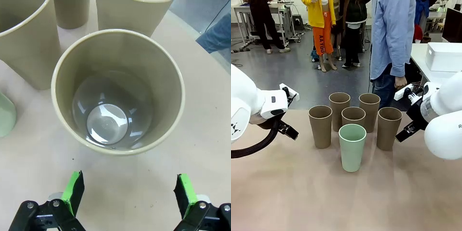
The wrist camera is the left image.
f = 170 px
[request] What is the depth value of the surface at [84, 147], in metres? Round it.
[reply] 0.25 metres
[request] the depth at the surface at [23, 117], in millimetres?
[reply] 248 millimetres
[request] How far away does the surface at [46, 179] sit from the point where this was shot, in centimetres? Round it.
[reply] 23 centimetres
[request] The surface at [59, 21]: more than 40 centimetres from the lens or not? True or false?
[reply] False
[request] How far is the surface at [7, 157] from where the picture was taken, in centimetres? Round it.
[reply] 23 centimetres
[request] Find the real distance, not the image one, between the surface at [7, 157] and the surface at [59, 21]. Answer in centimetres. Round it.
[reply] 25 centimetres
